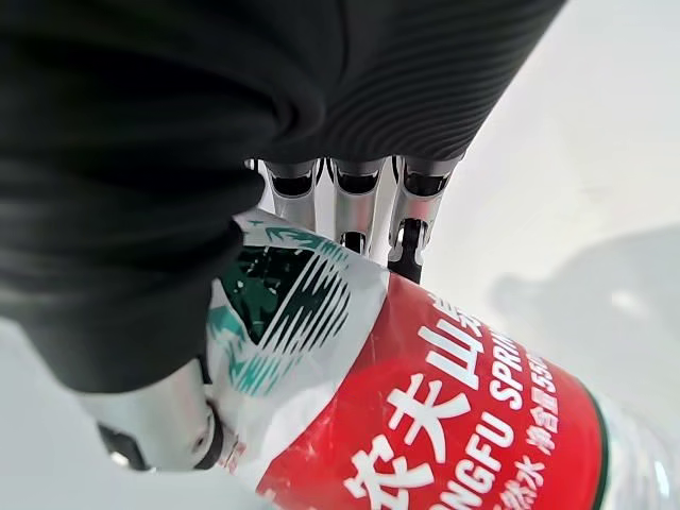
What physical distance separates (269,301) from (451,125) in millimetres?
63

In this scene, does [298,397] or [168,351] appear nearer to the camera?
[168,351]

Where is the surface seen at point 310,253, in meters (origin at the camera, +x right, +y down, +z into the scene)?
(-0.006, -0.004, 0.099)

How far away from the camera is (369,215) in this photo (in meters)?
0.15

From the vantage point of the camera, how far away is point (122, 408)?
0.06m

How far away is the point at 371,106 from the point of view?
62 millimetres

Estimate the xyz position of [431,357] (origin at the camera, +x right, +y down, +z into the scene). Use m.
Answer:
(0.028, 0.025, 0.088)

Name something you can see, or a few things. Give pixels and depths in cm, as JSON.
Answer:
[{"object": "bottle", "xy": [446, 409], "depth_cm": 8.1}]

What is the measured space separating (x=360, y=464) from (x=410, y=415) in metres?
0.02

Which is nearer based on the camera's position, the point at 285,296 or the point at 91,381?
the point at 91,381

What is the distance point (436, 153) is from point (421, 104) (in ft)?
0.07

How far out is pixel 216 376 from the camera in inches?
3.23

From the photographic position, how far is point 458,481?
0.08 m

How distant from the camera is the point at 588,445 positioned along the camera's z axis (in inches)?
3.21

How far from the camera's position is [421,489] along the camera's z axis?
0.251ft

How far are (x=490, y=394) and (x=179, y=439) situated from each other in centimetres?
7.8

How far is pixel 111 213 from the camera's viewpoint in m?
0.04
